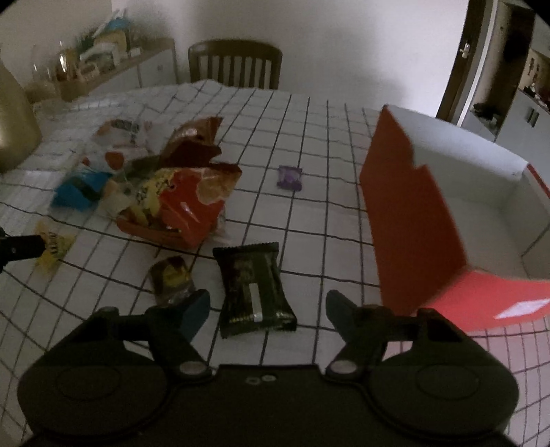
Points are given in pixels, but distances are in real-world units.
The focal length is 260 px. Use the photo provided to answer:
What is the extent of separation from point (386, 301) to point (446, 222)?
3.71 inches

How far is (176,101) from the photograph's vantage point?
43.5 cm

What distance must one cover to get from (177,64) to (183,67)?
33 millimetres

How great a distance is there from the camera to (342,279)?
21.8cm

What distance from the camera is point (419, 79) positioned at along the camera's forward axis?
85.1 cm

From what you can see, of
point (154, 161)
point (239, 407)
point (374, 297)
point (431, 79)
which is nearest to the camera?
point (239, 407)

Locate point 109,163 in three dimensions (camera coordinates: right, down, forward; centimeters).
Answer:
(-19.4, -8.7, 25.9)

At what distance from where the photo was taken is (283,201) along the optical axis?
0.28m

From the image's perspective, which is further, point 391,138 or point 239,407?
point 391,138

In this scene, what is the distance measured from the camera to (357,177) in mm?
313

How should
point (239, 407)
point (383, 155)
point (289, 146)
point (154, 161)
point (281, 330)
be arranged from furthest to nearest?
point (289, 146) → point (154, 161) → point (383, 155) → point (281, 330) → point (239, 407)

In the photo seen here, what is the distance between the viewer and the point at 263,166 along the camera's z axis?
0.31 m

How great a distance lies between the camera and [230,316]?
0.18 m

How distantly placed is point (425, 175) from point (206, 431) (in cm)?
18.7

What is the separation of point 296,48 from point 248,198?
0.96 m

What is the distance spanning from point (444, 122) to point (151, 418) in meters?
0.34

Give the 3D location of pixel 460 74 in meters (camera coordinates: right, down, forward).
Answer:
(2.067, -1.738, 1.769)

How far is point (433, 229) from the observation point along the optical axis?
0.14 meters

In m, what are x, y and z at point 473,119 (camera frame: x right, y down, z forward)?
(2.127, -1.204, 1.842)

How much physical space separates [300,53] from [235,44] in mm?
278

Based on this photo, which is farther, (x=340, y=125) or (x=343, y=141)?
(x=340, y=125)

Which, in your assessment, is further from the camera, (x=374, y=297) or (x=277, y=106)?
(x=277, y=106)

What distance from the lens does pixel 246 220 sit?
0.26 m
